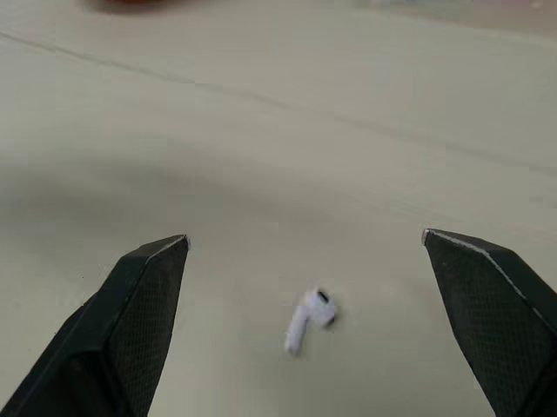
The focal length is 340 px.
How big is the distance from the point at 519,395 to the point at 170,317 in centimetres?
7.6

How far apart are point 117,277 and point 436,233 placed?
0.084 meters

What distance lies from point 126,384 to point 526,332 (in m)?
0.074

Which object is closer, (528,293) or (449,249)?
(528,293)

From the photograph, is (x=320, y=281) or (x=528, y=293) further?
(x=320, y=281)

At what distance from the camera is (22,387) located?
5.4 cm

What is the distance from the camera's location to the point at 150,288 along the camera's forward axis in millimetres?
72

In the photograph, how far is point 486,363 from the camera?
0.239ft

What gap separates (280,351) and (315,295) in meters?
0.032

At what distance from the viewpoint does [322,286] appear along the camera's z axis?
16.8 cm

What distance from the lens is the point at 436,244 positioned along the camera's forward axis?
0.317 feet

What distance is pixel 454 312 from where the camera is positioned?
0.283 feet

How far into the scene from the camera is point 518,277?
0.067 meters

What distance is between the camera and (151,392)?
7.2 cm

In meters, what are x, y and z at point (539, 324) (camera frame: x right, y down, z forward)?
(0.045, 0.021, 0.059)

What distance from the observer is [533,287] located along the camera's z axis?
64mm

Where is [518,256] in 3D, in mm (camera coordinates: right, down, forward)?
(51, 11, 73)

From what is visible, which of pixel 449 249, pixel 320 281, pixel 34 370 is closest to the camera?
pixel 34 370

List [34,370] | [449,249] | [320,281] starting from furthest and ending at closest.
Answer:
[320,281] → [449,249] → [34,370]

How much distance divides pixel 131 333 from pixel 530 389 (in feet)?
0.243

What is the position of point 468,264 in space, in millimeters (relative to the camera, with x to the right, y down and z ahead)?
(45, 14, 81)

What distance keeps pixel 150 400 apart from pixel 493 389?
0.073 meters
